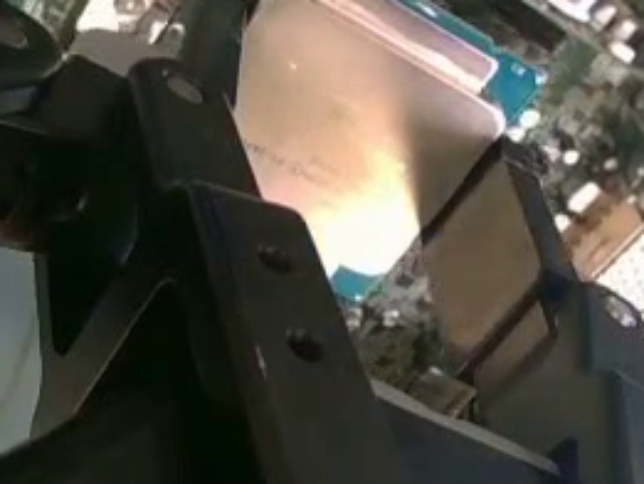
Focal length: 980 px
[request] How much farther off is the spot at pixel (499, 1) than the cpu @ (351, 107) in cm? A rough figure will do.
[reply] 20 cm, approximately.
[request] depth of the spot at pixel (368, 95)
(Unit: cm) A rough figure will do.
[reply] Roughly 14 cm.
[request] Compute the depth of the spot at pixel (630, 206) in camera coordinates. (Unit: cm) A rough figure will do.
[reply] Roughly 37 cm from the viewpoint.
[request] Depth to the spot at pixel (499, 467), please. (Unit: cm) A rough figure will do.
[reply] It's roughly 9 cm from the lens.
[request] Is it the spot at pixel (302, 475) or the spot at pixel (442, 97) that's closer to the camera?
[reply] The spot at pixel (302, 475) is nearer.
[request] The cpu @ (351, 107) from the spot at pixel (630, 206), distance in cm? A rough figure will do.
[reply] It's about 26 cm.
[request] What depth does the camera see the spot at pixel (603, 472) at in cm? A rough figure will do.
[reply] The depth is 9 cm.
